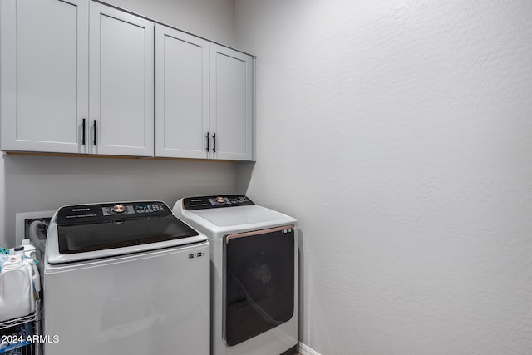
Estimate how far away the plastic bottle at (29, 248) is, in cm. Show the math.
Endpoints: (25, 238), (32, 258)
True span ~ 10.4 cm
Span in the image = sqrt((32 - 25)**2 + (258 - 238)**2) = 21 px
Focal length ~ 270 px
Distance from the camera = focal length * true span / span in the image = 270 * 10.4 / 21 = 133.7 cm
